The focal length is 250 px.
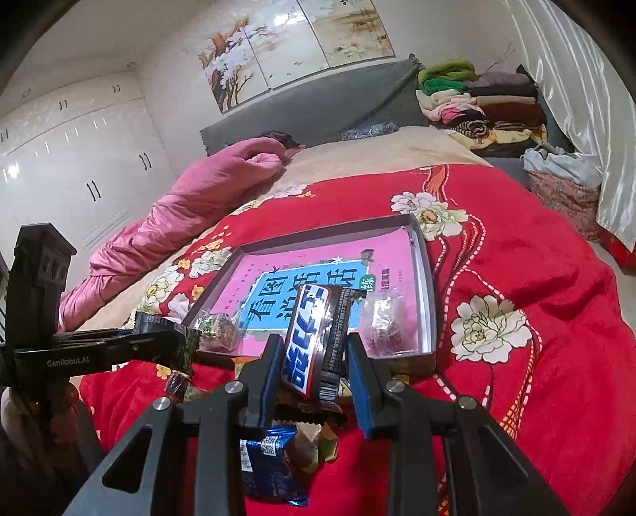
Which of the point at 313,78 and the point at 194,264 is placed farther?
the point at 313,78

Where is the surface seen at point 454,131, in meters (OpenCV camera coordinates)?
(0.862, -0.903, 1.128)

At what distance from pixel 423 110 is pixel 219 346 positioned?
2012mm

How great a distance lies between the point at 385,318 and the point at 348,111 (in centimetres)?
203.3

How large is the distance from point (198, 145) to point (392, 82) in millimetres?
2111

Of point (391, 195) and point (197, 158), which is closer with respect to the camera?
point (391, 195)

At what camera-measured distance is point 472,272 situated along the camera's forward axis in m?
0.222

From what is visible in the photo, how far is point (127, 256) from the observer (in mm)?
655

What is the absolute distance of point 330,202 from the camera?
0.535 metres

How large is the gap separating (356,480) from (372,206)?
437mm

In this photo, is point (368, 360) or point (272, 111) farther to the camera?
point (272, 111)

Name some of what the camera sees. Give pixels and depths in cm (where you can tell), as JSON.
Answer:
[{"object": "chocolate bar", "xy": [308, 337], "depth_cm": 11.0}, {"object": "red bed cover", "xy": [537, 278]}]

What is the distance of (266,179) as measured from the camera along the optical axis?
1.019 m

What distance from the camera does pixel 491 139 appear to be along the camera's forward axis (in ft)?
3.314

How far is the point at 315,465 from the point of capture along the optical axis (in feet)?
0.465

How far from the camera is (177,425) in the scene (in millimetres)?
62

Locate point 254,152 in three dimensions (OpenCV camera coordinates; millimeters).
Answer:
(-340, -701, 1210)

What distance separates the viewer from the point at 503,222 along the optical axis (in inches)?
10.20
